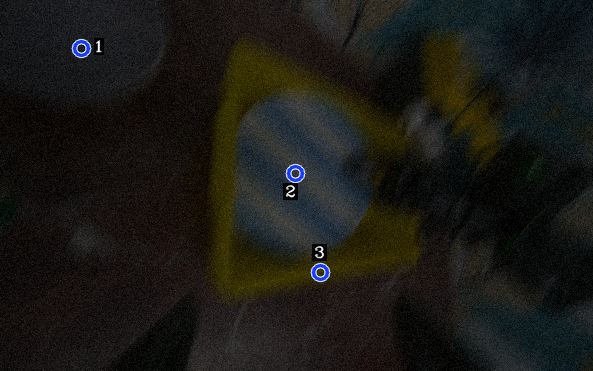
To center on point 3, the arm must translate right.
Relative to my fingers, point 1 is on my left.
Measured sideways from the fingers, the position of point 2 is 2 mm to the right.
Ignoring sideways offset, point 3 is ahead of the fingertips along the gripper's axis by 111 mm.
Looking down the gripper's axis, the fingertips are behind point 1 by 202 mm.
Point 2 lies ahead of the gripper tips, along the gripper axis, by 196 mm.
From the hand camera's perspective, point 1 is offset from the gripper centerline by 110 mm up.
